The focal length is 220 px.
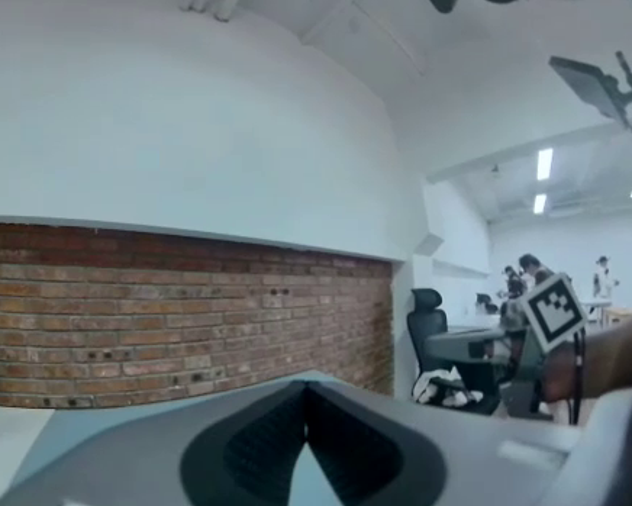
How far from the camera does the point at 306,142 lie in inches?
46.25

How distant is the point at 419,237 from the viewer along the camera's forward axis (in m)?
1.64

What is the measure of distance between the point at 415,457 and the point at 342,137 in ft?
5.30

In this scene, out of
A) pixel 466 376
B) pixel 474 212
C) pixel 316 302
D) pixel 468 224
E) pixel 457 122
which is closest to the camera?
pixel 466 376

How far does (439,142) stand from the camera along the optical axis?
5.466 ft

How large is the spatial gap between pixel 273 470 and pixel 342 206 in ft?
4.18

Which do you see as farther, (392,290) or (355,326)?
(392,290)

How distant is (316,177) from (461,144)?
130.0 centimetres

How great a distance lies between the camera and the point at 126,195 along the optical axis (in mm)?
581

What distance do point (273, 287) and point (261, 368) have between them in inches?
15.65

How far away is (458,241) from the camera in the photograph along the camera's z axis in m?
2.92

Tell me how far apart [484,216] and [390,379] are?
5462 mm

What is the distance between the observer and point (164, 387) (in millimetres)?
640

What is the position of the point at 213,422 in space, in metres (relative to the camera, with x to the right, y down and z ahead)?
(-0.036, 0.059, 0.059)

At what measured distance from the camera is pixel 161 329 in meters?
0.69

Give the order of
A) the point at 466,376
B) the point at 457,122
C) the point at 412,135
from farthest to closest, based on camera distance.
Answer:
the point at 412,135, the point at 457,122, the point at 466,376

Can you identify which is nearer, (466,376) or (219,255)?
(466,376)

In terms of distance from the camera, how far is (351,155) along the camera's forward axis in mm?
1437

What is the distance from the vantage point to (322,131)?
1.29 meters

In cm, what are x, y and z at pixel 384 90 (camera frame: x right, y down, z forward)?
(68.1, -160.1, 190.2)

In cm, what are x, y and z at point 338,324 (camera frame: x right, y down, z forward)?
(14.2, 43.5, 130.3)

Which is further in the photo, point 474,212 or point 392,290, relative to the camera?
point 474,212

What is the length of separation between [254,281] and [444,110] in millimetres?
2069
